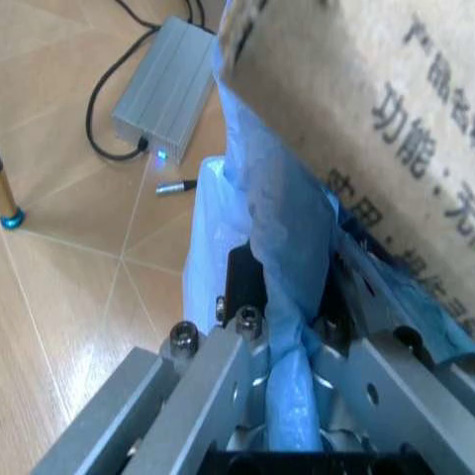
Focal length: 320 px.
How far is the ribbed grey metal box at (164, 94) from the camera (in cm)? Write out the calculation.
Actual size ≈ 24.2 cm
Endpoints: (146, 137), (194, 26)
Size in pixels = √((194 − 146)² + (137 − 26)²) = 121 px
Depth = focal length × actual size / size in pixels = 320 × 24.2 / 121 = 64.0 cm
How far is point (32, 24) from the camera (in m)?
0.675
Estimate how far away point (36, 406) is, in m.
0.437
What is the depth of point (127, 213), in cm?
56.2
